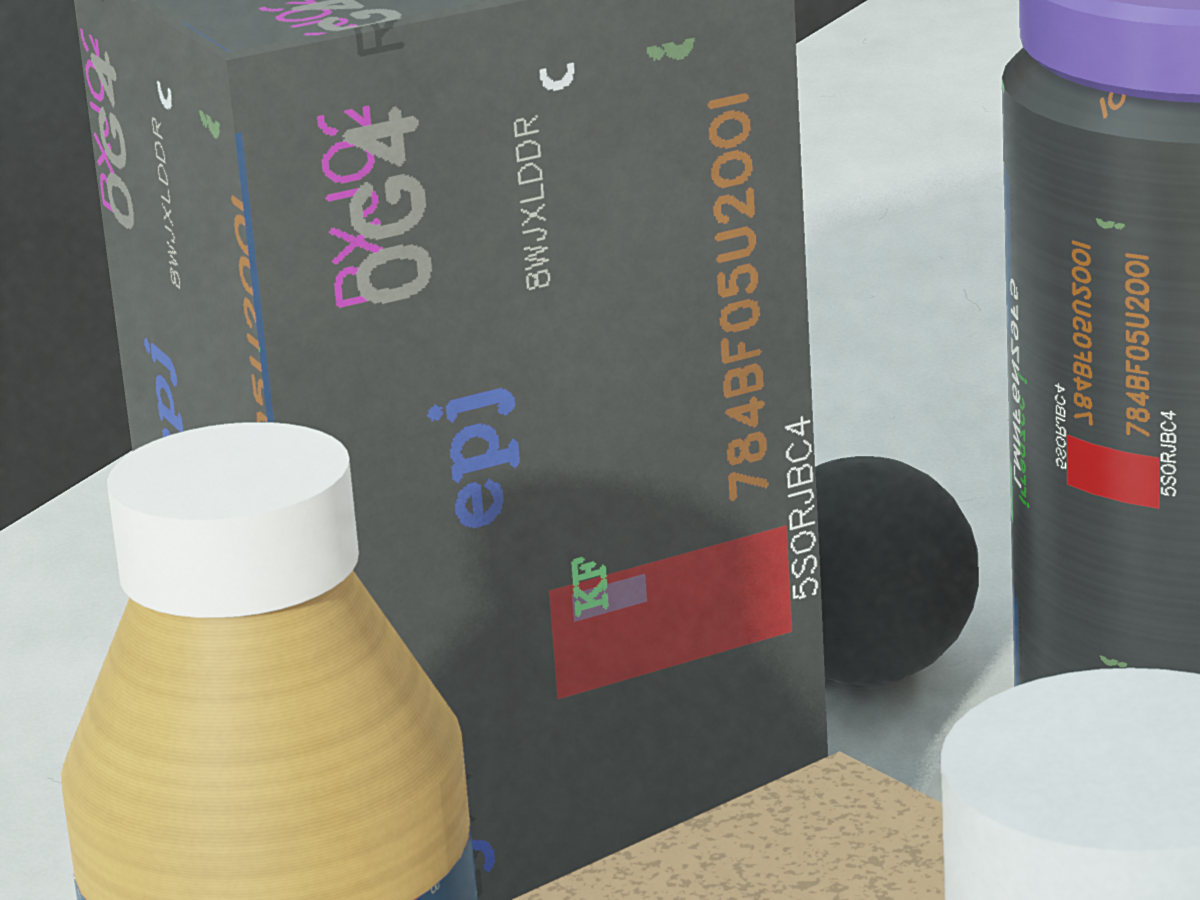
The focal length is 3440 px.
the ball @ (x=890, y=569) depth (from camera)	621 millimetres
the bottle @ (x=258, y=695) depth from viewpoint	420 millimetres
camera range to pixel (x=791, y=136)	530 millimetres
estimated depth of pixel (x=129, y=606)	431 millimetres
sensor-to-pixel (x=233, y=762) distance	419 millimetres
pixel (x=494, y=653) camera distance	536 millimetres
